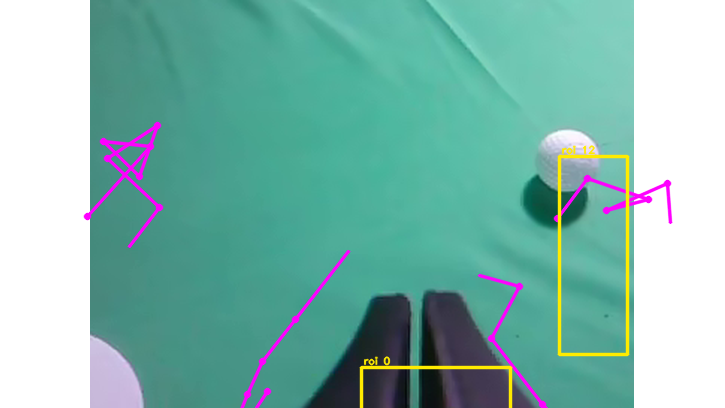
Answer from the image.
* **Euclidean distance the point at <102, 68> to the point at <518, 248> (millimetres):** 352
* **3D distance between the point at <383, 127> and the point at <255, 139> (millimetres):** 91
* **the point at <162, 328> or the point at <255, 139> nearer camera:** point at <162, 328>
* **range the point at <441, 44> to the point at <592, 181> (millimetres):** 183
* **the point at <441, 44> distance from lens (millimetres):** 592
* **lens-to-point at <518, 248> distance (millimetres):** 446
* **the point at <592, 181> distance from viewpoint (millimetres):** 481
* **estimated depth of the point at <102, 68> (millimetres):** 582
